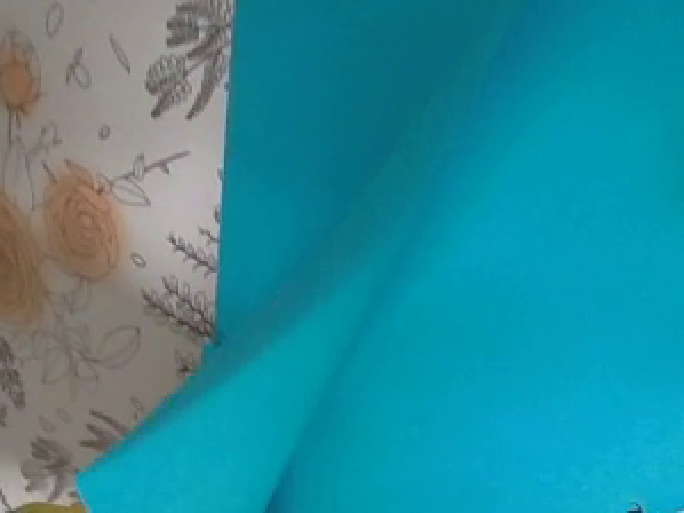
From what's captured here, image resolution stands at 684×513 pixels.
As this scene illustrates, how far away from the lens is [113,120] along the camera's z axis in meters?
0.193

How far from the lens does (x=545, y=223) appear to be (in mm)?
137

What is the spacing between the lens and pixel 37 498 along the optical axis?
0.268 meters

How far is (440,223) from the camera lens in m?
0.145

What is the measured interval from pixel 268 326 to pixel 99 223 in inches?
2.64

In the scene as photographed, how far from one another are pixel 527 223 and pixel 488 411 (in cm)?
3.5

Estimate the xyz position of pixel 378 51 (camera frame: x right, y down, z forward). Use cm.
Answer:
(0.6, -3.4, 14.8)

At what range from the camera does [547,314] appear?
5.62 inches

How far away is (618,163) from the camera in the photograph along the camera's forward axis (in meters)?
0.129

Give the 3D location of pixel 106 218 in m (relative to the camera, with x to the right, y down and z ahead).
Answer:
(-0.055, -0.009, 0.206)

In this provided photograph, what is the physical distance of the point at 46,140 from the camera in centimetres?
21.0

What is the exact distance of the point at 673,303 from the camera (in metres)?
0.133

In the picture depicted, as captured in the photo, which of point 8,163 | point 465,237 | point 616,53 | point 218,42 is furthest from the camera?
point 8,163

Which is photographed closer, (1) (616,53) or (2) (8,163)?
(1) (616,53)

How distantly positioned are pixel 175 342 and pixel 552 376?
93 mm

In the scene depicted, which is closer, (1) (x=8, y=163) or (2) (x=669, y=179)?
(2) (x=669, y=179)

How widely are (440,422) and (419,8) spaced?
7.1 centimetres

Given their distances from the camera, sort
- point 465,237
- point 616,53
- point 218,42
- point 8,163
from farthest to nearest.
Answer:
point 8,163 → point 218,42 → point 465,237 → point 616,53

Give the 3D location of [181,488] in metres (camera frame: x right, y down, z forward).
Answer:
(-0.028, 0.040, 0.154)

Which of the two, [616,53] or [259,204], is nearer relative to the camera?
[616,53]

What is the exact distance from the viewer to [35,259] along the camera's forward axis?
228mm

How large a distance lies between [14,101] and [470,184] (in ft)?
0.411
